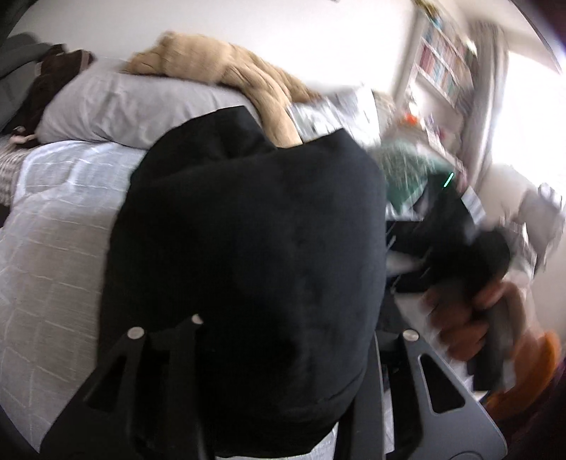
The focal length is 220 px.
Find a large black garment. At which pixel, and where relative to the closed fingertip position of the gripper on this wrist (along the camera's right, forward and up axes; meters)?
(247, 219), offset (-0.011, -0.042, 0.038)

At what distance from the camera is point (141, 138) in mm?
478

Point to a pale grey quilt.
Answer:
[53, 230]

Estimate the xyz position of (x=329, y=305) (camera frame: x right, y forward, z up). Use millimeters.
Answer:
(19, 74, -29)

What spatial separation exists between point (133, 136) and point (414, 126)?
1492 millimetres

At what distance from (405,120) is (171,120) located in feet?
4.606

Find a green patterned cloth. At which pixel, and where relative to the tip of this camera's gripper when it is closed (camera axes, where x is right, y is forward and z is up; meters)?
(406, 166), offset (0.526, 0.613, 0.274)

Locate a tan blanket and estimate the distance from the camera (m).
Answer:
[219,67], 0.499 m

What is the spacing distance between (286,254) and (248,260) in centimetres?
1.5

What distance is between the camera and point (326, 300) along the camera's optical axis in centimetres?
7.5

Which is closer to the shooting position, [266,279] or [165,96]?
[266,279]

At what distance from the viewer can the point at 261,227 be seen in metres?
0.086

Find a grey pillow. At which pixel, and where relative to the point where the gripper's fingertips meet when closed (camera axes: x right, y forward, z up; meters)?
(123, 106), offset (-0.420, 0.294, 0.363)

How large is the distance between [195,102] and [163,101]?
88 millimetres

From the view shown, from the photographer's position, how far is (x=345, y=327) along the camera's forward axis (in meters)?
0.071

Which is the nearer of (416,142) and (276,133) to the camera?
(276,133)

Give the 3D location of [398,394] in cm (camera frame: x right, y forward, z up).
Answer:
(4.1, 4.8, -5.7)

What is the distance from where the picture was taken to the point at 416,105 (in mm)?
1153

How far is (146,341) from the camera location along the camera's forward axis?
2.40 inches

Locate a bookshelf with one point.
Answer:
[442,63]

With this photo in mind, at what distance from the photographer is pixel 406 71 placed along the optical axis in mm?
1028

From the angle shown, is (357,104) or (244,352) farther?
(357,104)

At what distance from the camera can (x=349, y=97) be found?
0.838m
